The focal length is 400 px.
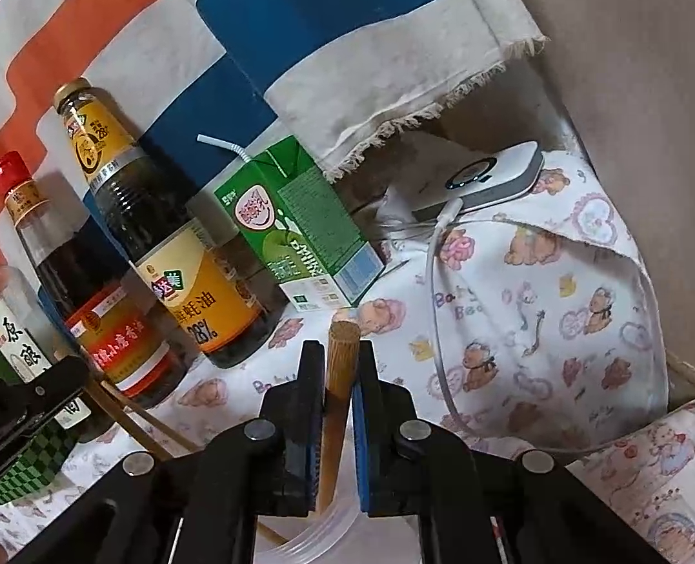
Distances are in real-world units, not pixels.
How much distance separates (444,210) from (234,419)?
0.674 ft

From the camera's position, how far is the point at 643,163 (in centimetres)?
16.0

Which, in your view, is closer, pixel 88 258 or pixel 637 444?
pixel 637 444

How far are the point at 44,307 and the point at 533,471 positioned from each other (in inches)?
15.83

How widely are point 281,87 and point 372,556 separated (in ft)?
0.794

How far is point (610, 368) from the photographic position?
278 mm

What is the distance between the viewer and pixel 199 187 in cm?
28.6

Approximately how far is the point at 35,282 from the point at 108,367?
4.63 inches

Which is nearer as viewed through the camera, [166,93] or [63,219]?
[166,93]

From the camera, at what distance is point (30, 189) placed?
9.83 inches

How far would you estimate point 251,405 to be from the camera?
26.2 cm

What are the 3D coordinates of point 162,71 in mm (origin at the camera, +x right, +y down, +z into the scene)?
(-137, -154, 240)

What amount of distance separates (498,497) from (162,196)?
25.7 centimetres

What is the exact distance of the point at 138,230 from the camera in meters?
0.240

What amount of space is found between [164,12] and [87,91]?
84 mm

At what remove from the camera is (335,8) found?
15.3cm

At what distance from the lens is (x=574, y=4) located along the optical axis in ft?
0.428

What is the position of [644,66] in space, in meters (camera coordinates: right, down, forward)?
(0.133, -0.091, 0.118)

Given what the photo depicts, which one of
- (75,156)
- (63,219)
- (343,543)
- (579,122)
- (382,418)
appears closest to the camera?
(382,418)

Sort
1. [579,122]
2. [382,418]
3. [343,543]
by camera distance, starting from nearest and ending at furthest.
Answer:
[382,418] → [343,543] → [579,122]

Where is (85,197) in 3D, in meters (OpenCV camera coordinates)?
(-0.211, -0.064, 0.263)

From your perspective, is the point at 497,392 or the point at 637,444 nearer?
the point at 637,444

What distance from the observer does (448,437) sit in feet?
0.255
